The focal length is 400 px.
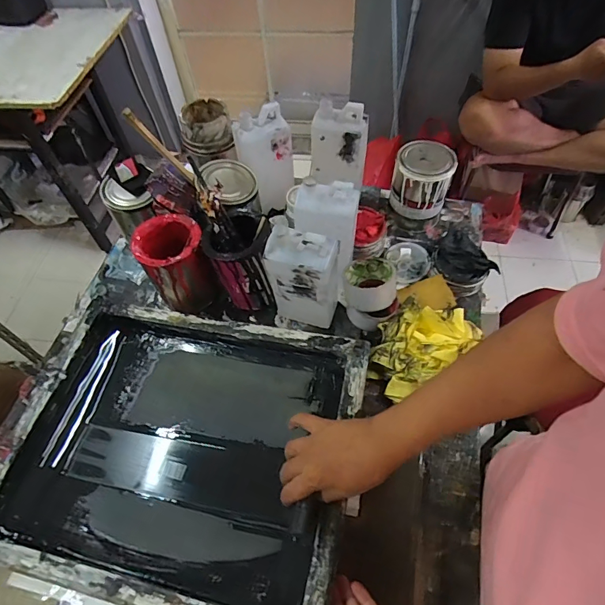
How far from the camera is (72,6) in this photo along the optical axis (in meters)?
1.897

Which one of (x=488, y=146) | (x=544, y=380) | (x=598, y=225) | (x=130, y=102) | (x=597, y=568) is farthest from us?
(x=130, y=102)

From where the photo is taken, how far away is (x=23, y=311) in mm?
1768

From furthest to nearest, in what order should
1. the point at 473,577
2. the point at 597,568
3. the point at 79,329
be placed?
the point at 79,329
the point at 473,577
the point at 597,568

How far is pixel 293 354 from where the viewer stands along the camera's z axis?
673mm

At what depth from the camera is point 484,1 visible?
1.402 m

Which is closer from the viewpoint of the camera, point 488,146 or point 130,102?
point 488,146

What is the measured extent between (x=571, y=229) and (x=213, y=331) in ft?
6.129

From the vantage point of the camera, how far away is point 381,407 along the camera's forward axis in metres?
0.641

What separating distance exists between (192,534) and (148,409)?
0.661ft

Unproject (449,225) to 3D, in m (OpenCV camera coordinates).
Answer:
(0.307, -0.162, 0.842)

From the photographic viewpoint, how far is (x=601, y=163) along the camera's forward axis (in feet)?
4.662

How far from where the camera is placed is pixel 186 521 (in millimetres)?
552

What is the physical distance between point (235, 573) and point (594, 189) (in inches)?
79.89

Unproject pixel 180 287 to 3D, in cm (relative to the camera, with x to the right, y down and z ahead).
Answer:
(-20.5, -2.5, 68.0)

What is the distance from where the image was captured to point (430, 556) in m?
0.540

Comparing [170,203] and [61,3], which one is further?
[61,3]

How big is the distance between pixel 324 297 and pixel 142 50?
2.057 metres

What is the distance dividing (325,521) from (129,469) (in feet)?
0.994

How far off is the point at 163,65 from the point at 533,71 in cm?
178.9

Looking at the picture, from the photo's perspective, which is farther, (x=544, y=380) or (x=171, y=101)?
(x=171, y=101)

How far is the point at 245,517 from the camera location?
549 mm

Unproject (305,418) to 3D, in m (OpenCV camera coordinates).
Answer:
(0.004, 0.146, 0.509)
